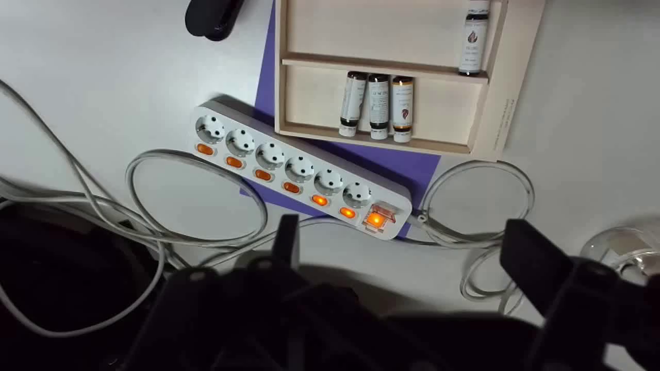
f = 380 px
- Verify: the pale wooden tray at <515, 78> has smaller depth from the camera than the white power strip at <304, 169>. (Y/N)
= Y
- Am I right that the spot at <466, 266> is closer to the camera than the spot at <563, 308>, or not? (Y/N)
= N
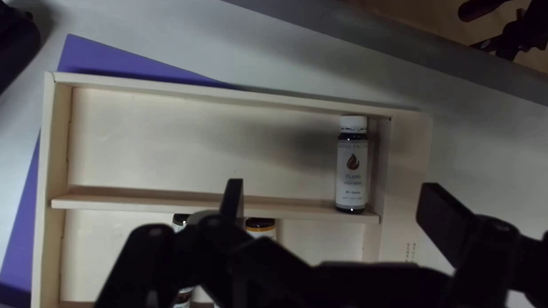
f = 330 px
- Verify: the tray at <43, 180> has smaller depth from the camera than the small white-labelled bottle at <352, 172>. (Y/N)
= Y
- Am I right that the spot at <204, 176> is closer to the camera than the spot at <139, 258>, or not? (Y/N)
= N
